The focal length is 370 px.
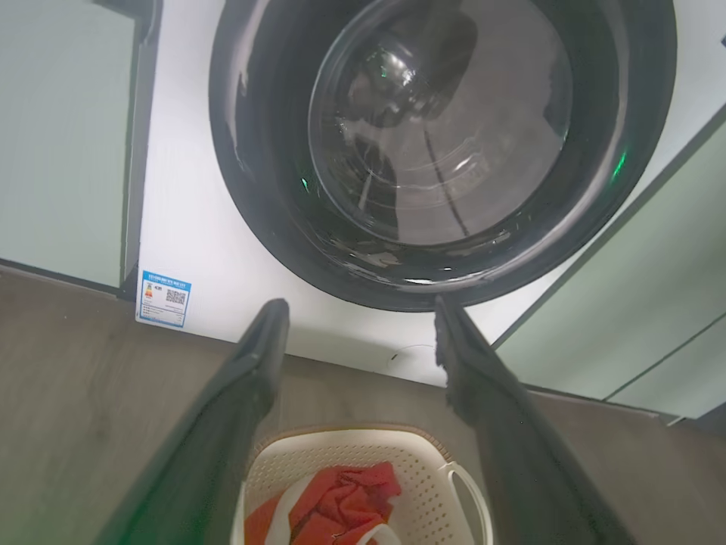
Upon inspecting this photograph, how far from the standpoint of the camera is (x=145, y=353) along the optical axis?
60.0 centimetres

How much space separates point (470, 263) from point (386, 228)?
12.4cm

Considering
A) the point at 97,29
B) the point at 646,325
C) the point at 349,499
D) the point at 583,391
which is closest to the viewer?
the point at 97,29

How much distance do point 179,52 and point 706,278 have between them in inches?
34.33

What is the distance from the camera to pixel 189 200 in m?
0.451

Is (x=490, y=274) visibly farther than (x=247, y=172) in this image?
Yes

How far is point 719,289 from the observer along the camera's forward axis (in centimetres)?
66.2

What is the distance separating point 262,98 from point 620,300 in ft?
2.208

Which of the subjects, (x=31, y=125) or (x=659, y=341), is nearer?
(x=31, y=125)

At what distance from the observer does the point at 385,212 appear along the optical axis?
480 millimetres

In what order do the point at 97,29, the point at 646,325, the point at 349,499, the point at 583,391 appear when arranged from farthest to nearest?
1. the point at 583,391
2. the point at 646,325
3. the point at 349,499
4. the point at 97,29

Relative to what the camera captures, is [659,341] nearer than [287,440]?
No

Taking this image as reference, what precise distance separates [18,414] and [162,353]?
0.190 m

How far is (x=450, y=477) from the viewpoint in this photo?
498mm

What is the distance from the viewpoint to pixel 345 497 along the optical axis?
1.635 feet

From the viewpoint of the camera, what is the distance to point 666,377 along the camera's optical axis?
2.842 ft

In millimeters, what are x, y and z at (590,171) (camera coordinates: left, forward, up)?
(-269, 427, 120)

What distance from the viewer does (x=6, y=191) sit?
17.48 inches

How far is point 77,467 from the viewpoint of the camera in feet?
1.523

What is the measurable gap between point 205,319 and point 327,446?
278 mm

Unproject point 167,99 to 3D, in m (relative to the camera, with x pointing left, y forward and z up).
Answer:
(0.200, 0.372, 0.176)

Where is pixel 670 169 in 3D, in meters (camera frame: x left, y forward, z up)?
(-0.411, 0.472, 0.137)

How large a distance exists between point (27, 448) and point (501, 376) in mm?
622
